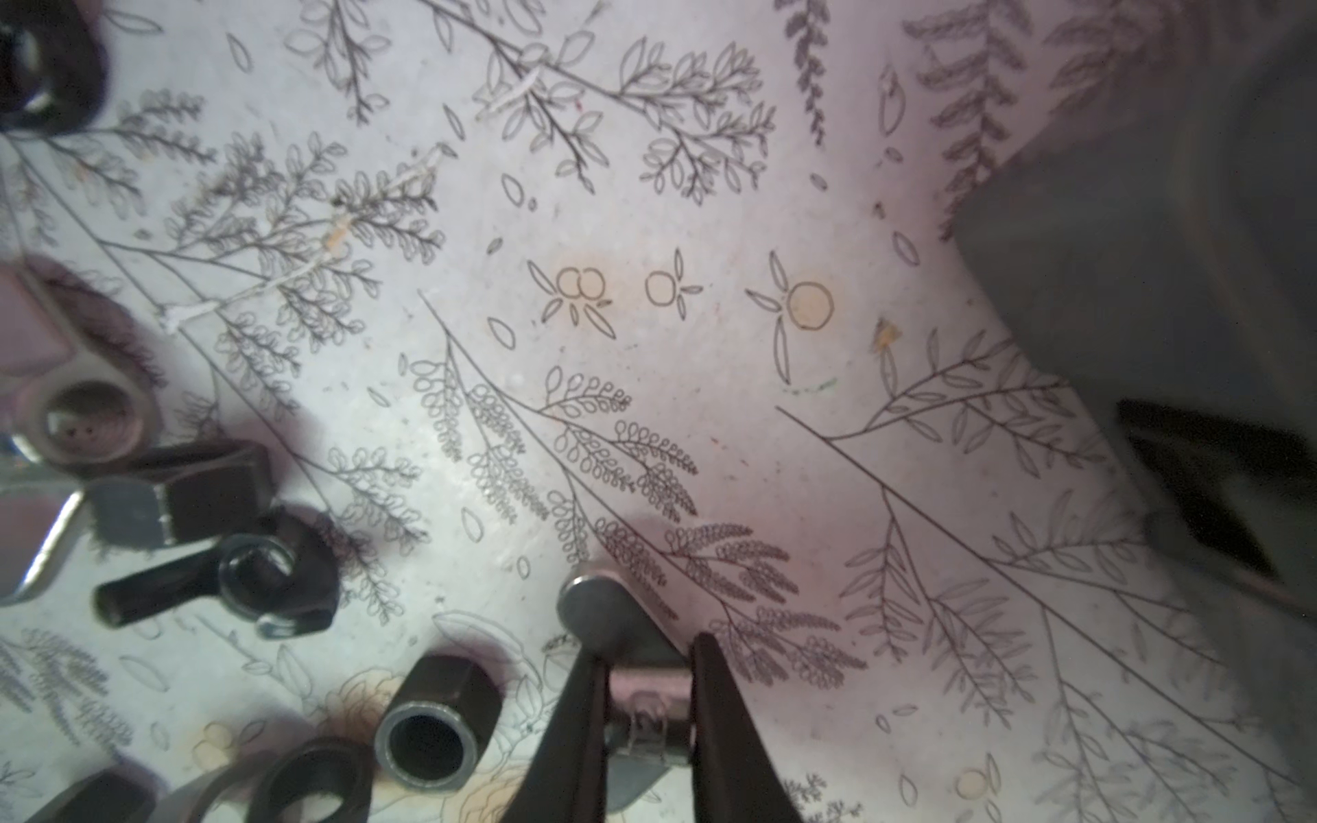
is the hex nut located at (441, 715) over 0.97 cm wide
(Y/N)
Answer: Y.
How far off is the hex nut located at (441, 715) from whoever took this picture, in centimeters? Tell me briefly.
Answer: I'd estimate 8.8 cm.
